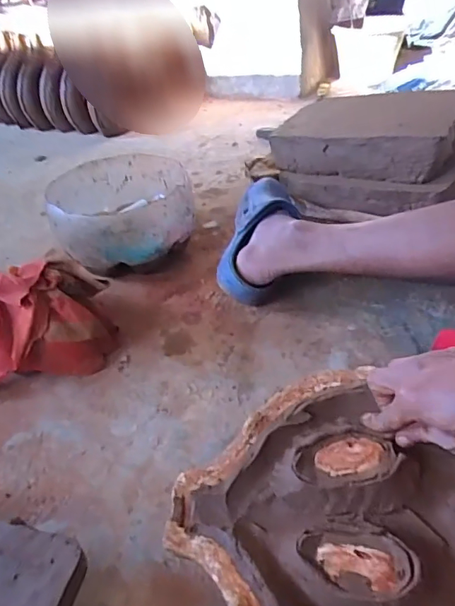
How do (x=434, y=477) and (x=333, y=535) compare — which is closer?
(x=333, y=535)

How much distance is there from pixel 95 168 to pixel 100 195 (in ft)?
0.183

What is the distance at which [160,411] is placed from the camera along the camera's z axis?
561 mm

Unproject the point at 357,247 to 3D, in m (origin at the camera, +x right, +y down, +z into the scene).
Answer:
(0.164, -0.070, 0.599)

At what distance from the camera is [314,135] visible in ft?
2.728

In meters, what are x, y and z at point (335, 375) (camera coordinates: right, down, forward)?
(0.112, 0.075, 0.492)

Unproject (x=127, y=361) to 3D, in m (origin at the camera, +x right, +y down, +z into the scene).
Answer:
(-0.132, 0.078, 0.628)

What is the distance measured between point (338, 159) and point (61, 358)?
563 mm

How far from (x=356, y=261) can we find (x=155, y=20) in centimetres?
126.9

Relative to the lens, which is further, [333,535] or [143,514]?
[143,514]

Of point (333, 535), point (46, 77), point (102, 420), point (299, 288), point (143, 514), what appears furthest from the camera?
point (46, 77)

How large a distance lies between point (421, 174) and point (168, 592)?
689 millimetres

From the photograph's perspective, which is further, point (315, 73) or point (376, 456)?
point (315, 73)

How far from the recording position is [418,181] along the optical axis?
2.569ft

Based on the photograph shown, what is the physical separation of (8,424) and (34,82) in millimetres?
1115

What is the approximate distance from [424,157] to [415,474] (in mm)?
522

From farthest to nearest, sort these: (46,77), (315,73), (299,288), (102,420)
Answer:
1. (315,73)
2. (46,77)
3. (299,288)
4. (102,420)

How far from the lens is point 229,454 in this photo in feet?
1.474

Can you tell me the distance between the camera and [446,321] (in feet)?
2.056

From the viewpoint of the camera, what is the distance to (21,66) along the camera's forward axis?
4.280 ft

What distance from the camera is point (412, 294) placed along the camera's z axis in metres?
0.677

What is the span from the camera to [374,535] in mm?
373

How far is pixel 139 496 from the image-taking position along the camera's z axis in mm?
479
